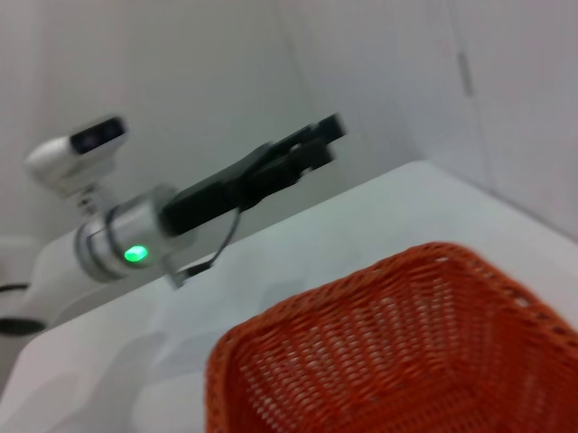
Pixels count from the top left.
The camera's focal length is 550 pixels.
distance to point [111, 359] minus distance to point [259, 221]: -412 mm
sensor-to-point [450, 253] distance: 384 mm
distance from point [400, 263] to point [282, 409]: 137 mm
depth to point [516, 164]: 522 mm
